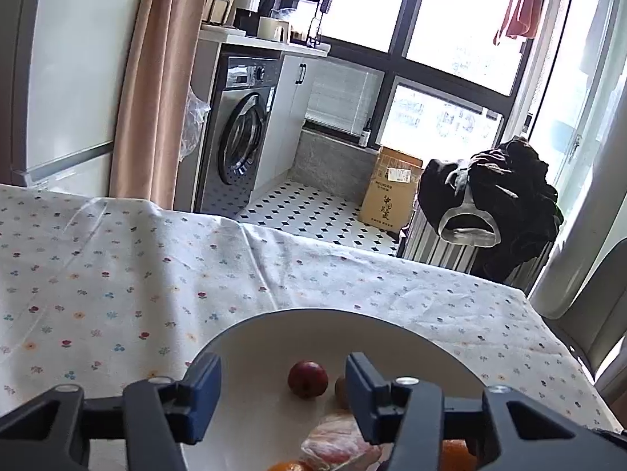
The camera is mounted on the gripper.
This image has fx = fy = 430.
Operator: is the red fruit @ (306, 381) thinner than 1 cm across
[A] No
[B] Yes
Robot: A
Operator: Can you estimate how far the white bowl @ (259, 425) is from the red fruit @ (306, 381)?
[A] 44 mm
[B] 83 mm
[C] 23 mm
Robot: A
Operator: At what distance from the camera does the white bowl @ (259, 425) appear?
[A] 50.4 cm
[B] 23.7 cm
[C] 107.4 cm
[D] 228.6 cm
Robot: B
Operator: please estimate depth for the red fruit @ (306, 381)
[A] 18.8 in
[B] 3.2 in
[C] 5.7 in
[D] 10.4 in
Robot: D
